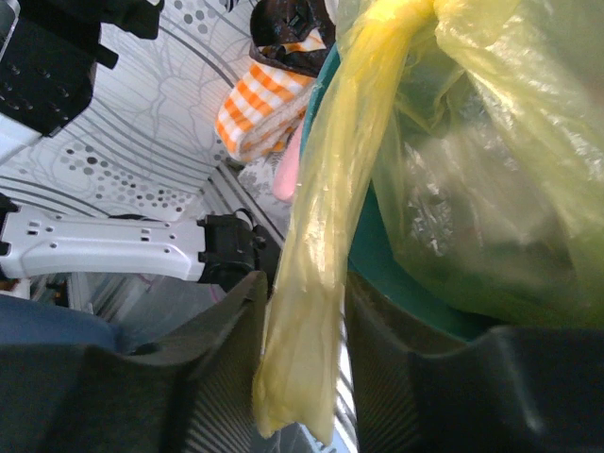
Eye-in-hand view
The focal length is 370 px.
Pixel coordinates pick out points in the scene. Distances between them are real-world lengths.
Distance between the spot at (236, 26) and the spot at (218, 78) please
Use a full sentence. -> The segment joining the spot at (236, 26) and the spot at (218, 78) has a length of 95 millimetres.
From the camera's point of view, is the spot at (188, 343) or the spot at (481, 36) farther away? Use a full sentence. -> Seen from the camera, of the spot at (481, 36) and the spot at (188, 343) the further one is the spot at (481, 36).
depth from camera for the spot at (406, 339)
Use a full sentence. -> The photo places the spot at (406, 339) at a depth of 78 millimetres.
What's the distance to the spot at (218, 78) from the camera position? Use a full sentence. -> The spot at (218, 78) has a depth from the camera of 685 millimetres.
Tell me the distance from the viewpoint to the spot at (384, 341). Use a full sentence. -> The distance between the lens and the spot at (384, 341) is 79 millimetres.
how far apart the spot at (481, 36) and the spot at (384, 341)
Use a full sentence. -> The actual distance between the spot at (481, 36) and the spot at (384, 341) is close to 110 millimetres.
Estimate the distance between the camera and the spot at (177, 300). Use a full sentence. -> In camera coordinates, the spot at (177, 300) has a depth of 700 millimetres.
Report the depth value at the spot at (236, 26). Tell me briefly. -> The spot at (236, 26) sits 647 millimetres from the camera.
